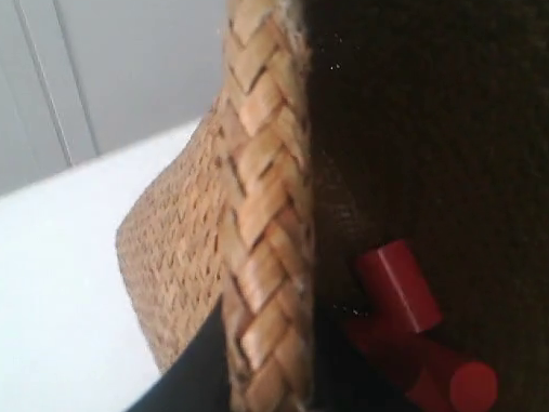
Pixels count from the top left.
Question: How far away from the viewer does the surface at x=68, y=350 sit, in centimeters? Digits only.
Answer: 50

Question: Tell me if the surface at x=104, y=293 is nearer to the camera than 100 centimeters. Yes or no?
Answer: Yes.

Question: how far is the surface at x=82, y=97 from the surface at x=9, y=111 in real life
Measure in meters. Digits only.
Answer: 0.09

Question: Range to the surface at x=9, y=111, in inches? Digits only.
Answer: 24

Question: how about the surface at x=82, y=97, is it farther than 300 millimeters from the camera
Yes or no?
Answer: Yes.

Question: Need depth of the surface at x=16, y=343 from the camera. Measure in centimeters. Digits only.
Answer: 51

